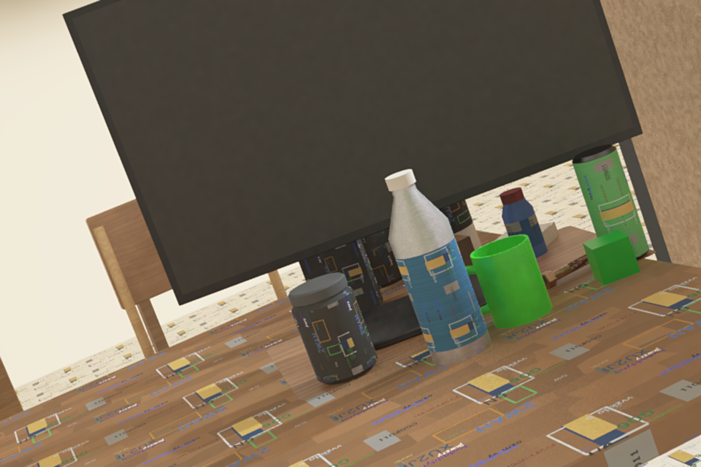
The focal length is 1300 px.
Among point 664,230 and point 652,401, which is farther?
point 664,230

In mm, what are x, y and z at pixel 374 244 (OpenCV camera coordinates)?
(33, 16, 1807)

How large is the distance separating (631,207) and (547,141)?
0.14 meters

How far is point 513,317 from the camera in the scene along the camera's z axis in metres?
1.42

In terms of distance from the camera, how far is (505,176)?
1.59 metres

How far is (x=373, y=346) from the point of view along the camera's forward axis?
1.48m

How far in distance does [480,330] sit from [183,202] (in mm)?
409

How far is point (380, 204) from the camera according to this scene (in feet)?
5.19

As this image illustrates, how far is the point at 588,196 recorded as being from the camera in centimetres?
150.0

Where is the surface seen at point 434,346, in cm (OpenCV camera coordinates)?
(8.9, 12.0, 138.7)

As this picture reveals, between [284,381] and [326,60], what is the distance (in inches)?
15.16

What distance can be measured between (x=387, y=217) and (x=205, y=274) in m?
0.23

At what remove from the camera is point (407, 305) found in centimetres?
164.2

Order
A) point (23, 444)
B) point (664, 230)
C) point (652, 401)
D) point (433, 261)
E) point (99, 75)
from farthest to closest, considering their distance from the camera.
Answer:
1. point (664, 230)
2. point (23, 444)
3. point (99, 75)
4. point (433, 261)
5. point (652, 401)

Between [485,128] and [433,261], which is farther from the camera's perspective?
[485,128]

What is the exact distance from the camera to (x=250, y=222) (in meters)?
1.57

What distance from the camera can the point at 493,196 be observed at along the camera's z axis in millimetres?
6192
